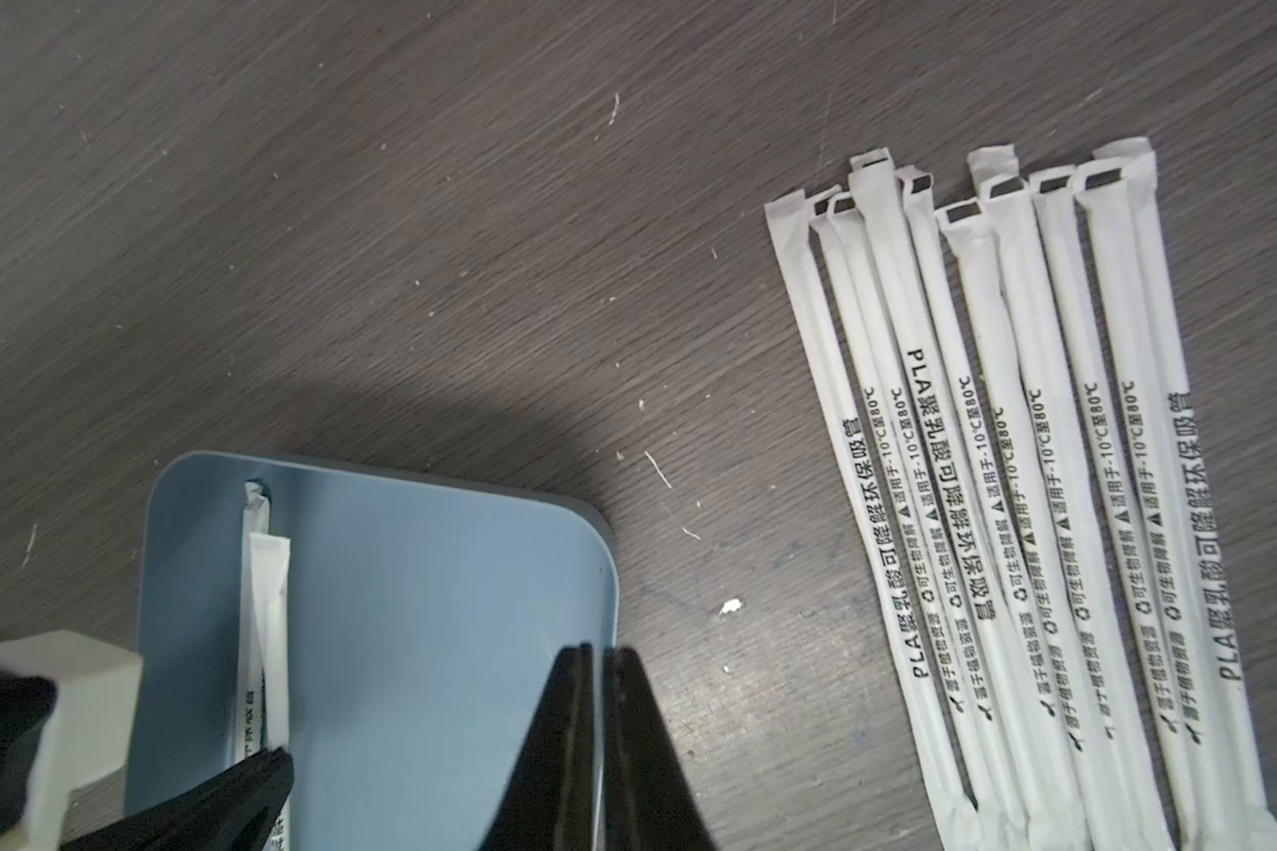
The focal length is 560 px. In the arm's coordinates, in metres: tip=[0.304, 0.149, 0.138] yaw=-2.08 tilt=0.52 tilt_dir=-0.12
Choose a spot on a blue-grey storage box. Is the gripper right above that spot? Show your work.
Blue-grey storage box: at (445, 585)
Where the gripper would land: (687, 495)
Gap right in the image ≈ -0.100 m
Gap up in the image ≈ -0.039 m
Image right, in the arm's axes = (cos(yaw), sin(yaw)) = (cos(-2.08), sin(-2.08)) = (-0.487, -0.873)
Image up, in the arm's axes = (-sin(yaw), cos(yaw)) = (0.873, -0.487)
Move = gap right × image right + gap up × image up = -0.100 × (-0.487, -0.873) + (-0.039) × (0.873, -0.487) = (0.015, 0.106) m
Goal = tip + move = (0.304, 0.149) + (0.015, 0.106) = (0.319, 0.255) m
Distance to move = √(0.015² + 0.106²) = 0.107 m
Lined up (within 0.02 m)? 0.107 ≥ 0.02, so no
